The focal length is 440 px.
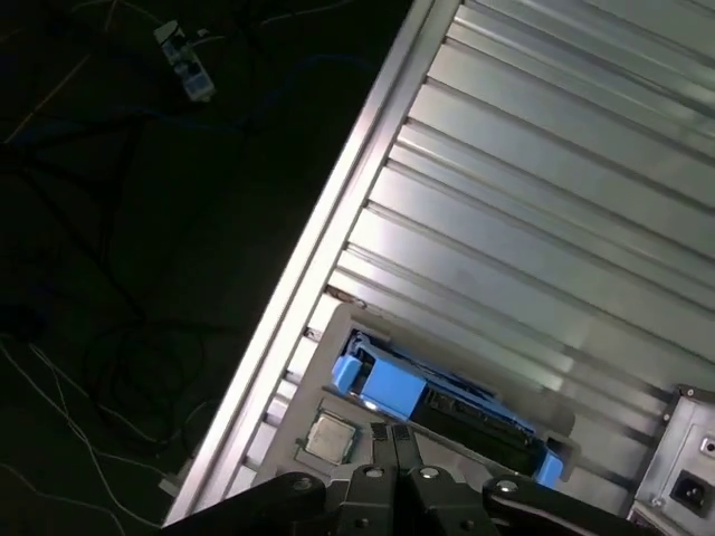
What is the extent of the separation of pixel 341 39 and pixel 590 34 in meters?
1.01

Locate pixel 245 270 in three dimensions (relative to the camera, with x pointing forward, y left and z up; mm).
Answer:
(1203, 305, 7)

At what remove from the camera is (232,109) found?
1.23 m

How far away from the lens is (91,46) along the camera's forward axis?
1223mm

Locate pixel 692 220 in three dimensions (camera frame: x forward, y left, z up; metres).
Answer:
(0.373, -0.286, 0.045)

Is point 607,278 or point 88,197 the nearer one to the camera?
point 607,278

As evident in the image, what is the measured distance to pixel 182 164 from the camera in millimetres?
1216

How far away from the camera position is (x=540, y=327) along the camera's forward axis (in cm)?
37.0

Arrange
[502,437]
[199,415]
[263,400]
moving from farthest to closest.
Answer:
[199,415] → [263,400] → [502,437]

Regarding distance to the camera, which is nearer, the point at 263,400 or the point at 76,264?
the point at 263,400

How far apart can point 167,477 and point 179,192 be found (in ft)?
2.54

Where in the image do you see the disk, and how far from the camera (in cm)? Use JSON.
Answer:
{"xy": [469, 414], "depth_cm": 21.7}

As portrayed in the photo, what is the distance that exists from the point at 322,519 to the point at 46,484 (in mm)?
1478

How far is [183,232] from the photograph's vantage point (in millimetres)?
1208

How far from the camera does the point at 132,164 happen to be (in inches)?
47.73

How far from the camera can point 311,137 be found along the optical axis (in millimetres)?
1228

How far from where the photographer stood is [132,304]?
46.93 inches

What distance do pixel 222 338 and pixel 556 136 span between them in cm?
102.1
